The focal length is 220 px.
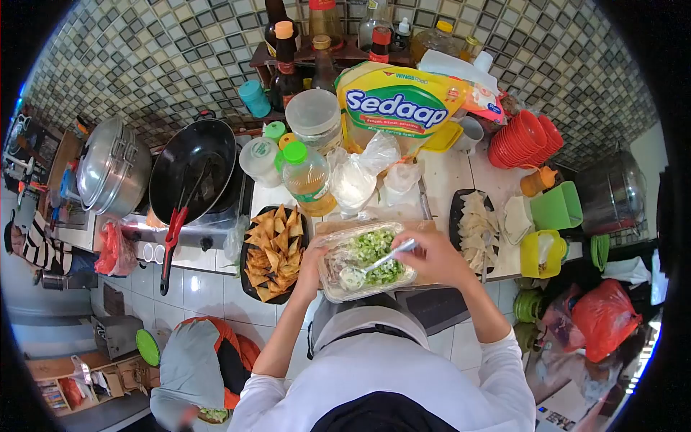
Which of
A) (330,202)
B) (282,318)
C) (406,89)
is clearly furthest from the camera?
(330,202)

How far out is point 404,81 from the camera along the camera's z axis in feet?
0.87

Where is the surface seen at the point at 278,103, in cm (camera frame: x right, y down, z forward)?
(-13.1, -26.9, 43.5)

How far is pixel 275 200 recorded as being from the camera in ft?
1.72

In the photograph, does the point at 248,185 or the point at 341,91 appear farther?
the point at 248,185

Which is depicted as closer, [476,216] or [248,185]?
[476,216]

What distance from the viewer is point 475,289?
26.7 centimetres

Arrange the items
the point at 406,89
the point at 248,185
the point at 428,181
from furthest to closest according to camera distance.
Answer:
the point at 248,185
the point at 428,181
the point at 406,89

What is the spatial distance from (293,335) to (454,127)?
0.55 metres

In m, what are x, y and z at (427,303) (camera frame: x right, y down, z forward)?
(0.585, 0.522, 1.286)

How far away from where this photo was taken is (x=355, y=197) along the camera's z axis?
0.43 meters

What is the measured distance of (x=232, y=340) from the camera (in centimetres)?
103.8

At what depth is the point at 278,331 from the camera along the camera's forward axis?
34.1 cm

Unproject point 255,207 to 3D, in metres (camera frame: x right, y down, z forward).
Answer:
(-0.201, -0.037, 0.526)

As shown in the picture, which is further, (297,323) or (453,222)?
(453,222)

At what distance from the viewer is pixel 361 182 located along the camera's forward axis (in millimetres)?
414

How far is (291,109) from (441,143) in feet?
1.23

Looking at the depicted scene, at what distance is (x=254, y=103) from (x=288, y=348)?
494 millimetres

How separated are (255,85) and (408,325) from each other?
0.61 m

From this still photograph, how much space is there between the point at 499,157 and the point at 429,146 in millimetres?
202

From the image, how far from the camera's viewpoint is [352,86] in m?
0.29

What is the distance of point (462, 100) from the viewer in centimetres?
27.4

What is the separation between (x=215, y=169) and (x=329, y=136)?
1.477ft
